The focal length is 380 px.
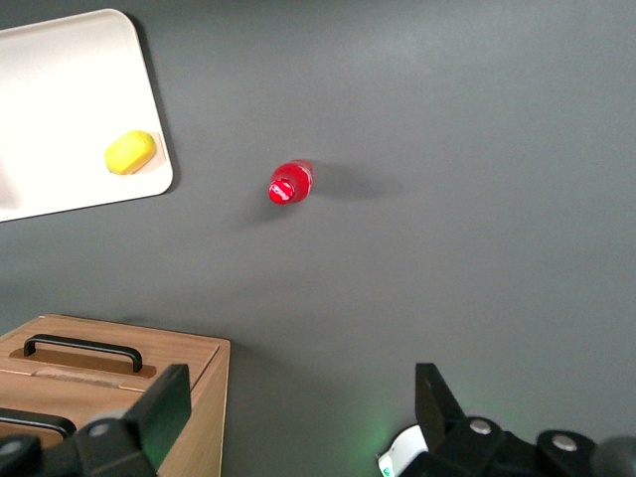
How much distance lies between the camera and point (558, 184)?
582mm

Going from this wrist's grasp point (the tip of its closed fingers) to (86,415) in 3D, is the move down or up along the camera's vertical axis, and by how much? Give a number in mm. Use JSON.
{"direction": "down", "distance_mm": 162}

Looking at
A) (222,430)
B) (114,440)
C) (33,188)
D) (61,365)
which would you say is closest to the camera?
(114,440)

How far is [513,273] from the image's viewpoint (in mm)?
621

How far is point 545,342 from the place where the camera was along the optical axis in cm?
65.1

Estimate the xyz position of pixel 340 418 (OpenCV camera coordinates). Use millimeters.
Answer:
(33, 329, 697)

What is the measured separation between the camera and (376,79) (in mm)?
548

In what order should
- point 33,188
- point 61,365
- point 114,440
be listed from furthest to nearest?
1. point 33,188
2. point 61,365
3. point 114,440

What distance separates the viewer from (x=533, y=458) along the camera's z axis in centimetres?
9.0

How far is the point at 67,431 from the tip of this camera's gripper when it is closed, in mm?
397

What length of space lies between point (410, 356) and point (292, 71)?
1.637 feet

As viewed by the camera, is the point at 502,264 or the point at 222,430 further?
the point at 222,430

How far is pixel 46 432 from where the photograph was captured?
0.422 metres

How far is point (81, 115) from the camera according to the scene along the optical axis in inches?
22.29

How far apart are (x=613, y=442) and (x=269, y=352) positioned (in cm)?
60.0

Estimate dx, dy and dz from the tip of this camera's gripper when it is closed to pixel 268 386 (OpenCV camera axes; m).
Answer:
(-0.086, 0.209, 0.527)

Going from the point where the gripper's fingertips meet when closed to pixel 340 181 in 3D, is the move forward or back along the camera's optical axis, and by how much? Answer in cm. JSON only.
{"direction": "forward", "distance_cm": 43.2}

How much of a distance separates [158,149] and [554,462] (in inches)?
23.85

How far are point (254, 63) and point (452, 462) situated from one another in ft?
1.862

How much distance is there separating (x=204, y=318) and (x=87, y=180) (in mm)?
286

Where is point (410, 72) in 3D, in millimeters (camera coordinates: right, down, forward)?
(126, -239, 545)

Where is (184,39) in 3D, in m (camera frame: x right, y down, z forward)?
(-0.196, -0.284, 0.540)

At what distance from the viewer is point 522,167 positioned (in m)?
0.577

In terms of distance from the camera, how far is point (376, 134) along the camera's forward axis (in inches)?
22.37

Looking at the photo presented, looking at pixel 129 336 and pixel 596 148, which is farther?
pixel 129 336

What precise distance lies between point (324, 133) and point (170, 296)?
36.9 cm

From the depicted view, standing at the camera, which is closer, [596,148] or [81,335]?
[596,148]
